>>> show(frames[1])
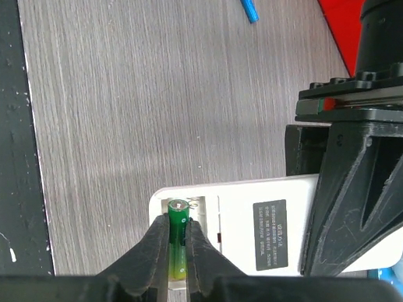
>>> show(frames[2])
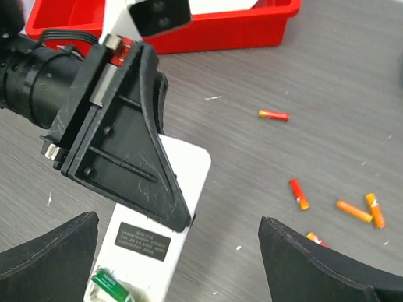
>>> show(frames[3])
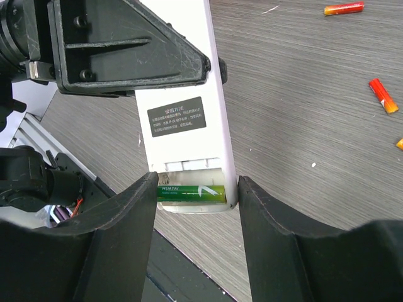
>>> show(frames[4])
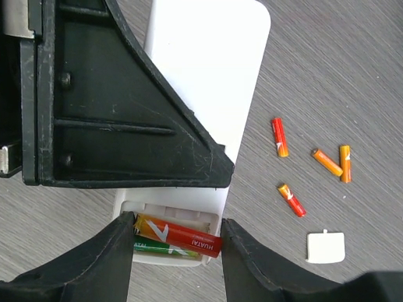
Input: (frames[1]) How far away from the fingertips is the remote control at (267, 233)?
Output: 45 mm
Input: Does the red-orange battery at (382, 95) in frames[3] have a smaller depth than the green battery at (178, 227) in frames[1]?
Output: No
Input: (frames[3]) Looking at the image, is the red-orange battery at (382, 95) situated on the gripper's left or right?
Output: Right
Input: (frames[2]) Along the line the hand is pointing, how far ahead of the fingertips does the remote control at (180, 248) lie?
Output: 19 mm
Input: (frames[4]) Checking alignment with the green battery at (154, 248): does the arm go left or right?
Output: Left
